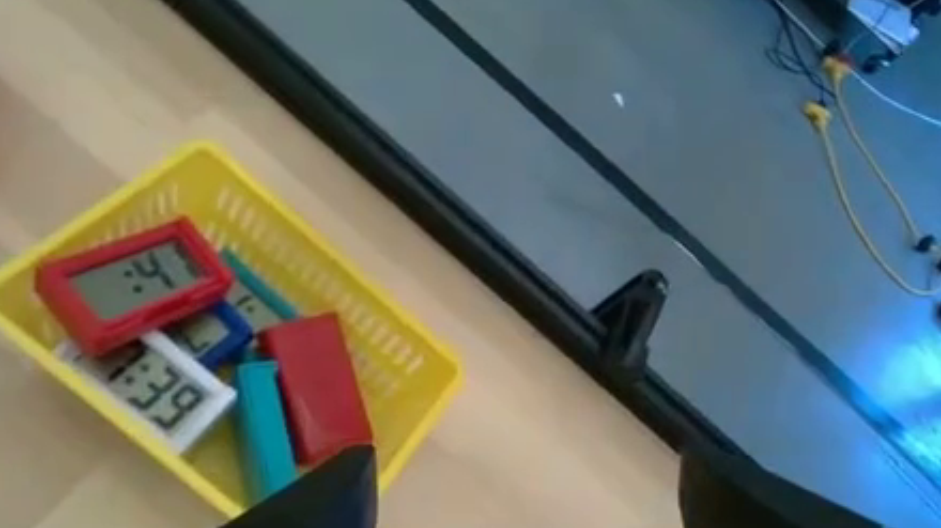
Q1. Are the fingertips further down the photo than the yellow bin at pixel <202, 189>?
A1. yes

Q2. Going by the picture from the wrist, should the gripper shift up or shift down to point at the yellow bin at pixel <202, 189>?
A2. up

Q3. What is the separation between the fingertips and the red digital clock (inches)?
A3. 8.3

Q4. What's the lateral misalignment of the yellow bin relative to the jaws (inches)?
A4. 5.0 to the left

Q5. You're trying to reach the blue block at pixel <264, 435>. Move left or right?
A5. left

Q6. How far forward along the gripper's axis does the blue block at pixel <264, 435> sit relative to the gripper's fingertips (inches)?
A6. 6.0

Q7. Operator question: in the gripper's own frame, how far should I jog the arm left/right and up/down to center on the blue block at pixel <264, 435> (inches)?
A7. 3.7 to the left / 2.8 down

